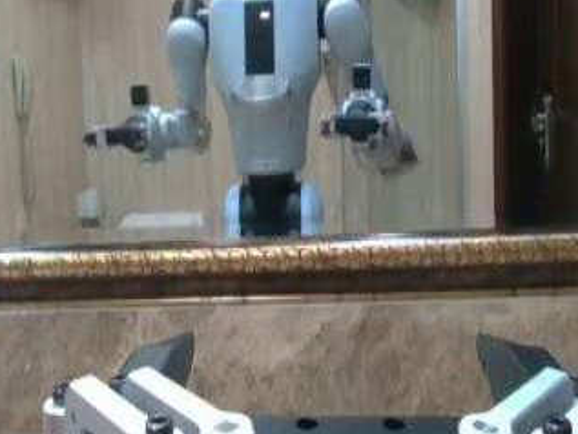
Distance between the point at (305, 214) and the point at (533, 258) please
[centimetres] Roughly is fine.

Approx. 52 centimetres.

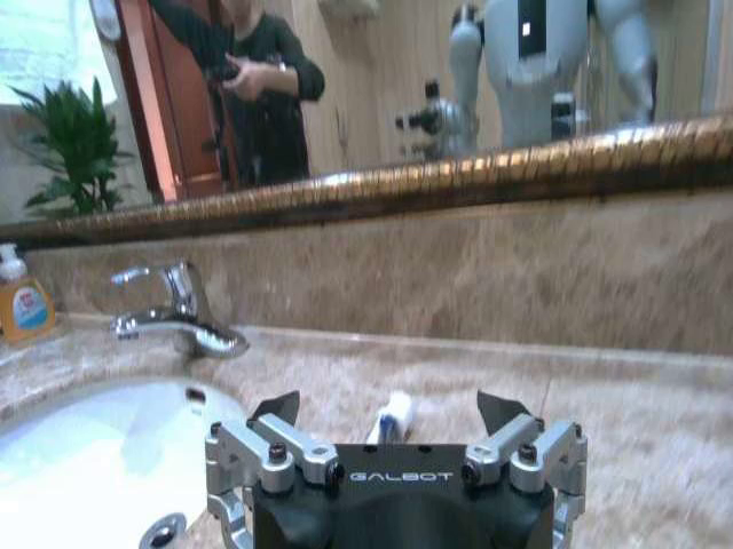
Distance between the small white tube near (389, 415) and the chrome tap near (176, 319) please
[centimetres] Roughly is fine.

Approx. 36 centimetres.

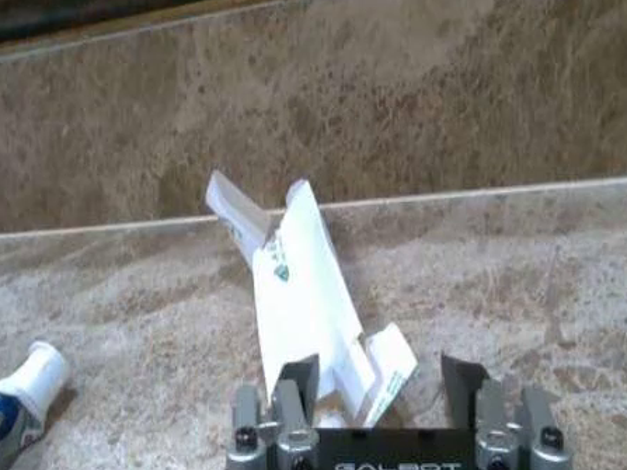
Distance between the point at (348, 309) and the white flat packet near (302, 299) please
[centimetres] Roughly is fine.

Approx. 3 centimetres.

